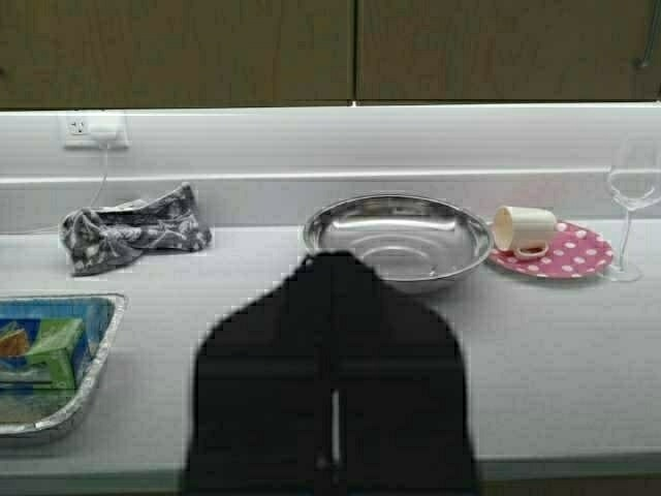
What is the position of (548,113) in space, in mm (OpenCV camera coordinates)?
(294, -183, 1032)

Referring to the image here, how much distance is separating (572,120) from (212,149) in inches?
22.52

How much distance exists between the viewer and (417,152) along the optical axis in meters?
1.064

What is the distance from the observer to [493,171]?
107.7 centimetres

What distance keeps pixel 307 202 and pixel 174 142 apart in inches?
9.15

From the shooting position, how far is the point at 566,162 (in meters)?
1.070

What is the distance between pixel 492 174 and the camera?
107.7cm

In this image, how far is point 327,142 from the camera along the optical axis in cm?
105.7

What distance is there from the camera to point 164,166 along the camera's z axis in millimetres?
1079

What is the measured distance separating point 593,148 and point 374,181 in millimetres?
354

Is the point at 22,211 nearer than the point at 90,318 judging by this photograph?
No

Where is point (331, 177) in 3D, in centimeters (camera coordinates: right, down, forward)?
(-4.6, -8.6, 107.6)

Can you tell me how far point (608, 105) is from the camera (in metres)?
1.029

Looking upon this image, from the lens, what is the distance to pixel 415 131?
104.9cm

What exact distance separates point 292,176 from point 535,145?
39.2cm

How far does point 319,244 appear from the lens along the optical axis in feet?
3.396

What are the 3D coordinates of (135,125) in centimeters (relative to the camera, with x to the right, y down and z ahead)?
(-35.3, -16.5, 104.5)

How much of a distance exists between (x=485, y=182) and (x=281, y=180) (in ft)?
1.089

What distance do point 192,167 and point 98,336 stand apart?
36.1 cm
